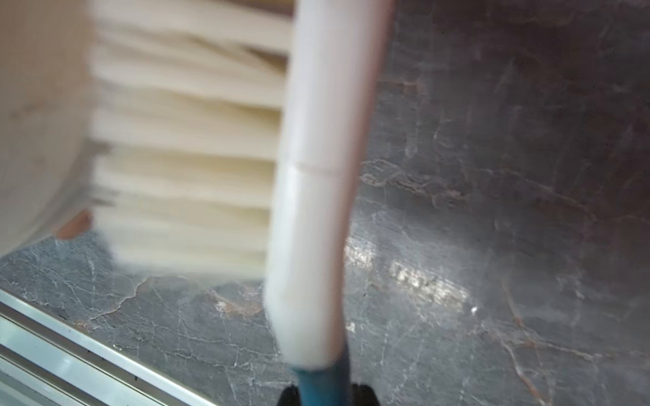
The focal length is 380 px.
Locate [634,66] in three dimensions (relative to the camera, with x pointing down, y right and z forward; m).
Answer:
(-0.045, 0.109, 0.132)

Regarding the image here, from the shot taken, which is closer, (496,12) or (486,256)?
(496,12)

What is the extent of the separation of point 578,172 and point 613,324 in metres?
0.06

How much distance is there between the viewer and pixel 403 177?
15.9 cm

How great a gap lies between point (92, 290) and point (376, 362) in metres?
0.16

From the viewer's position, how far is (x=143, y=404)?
22.6 centimetres

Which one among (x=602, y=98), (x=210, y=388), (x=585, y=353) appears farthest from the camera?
(x=210, y=388)

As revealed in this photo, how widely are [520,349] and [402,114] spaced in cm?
10.8

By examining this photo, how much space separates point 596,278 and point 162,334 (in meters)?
0.21

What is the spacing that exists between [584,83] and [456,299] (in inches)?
3.65

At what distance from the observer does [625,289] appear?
0.490 feet

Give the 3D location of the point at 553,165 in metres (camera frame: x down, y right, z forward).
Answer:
(-0.013, 0.088, 0.145)

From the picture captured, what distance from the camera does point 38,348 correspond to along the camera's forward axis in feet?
0.77

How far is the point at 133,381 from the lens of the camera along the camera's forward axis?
224mm

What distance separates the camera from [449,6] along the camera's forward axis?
0.14 m

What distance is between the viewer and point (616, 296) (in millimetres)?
151

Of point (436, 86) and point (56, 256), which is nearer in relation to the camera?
point (436, 86)

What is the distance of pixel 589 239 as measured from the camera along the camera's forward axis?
0.15m

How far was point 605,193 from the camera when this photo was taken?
0.470ft

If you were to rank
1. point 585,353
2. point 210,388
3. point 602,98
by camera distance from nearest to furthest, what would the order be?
point 602,98
point 585,353
point 210,388

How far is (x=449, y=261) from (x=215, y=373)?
0.455 feet

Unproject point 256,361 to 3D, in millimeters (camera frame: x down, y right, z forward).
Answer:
(77, -36, 199)

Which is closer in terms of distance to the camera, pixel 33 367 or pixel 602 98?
pixel 602 98
